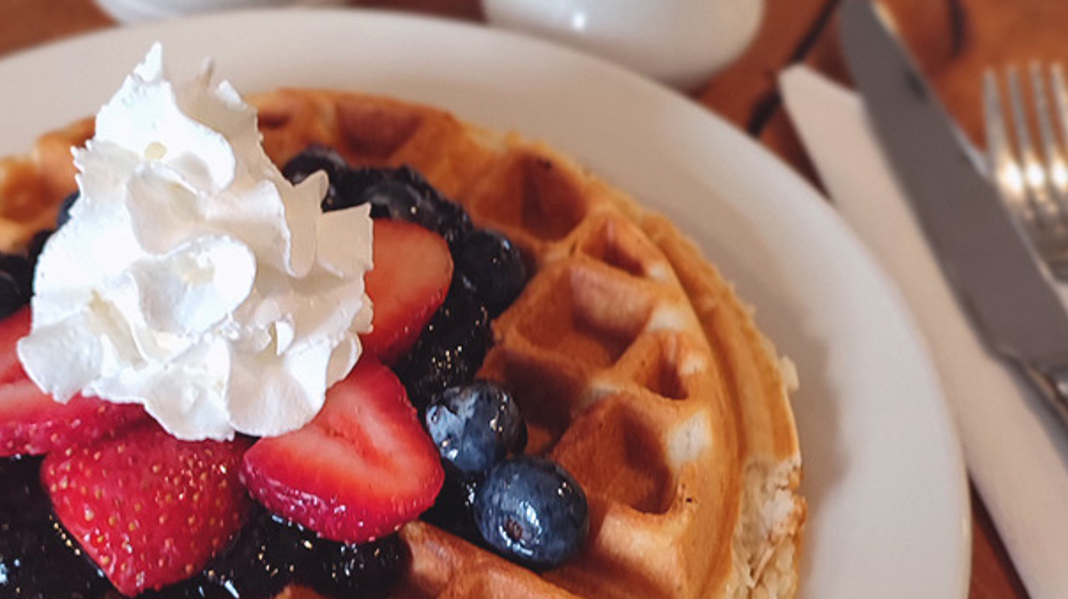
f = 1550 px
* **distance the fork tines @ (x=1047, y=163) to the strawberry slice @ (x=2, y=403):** 23.4 cm
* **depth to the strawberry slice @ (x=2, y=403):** 24.1 cm
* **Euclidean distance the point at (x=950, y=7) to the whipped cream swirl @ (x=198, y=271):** 25.8 cm
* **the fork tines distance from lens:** 34.9 cm
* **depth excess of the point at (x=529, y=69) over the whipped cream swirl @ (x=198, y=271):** 10.9 cm
